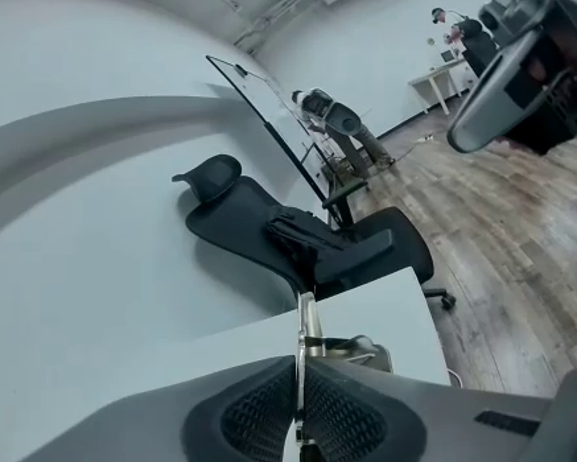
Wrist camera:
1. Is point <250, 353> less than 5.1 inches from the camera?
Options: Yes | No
No
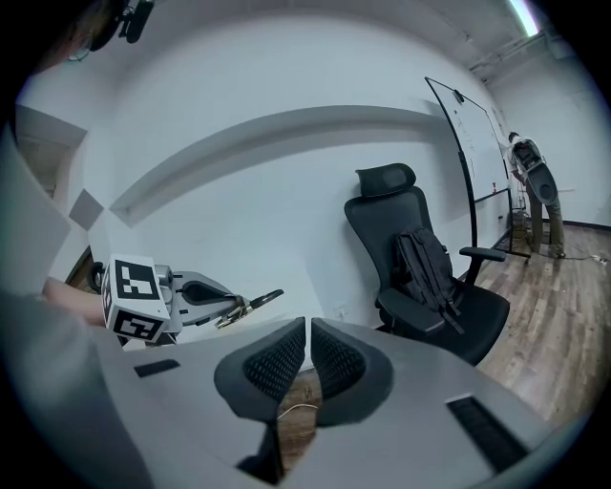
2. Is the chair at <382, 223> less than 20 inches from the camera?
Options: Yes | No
No
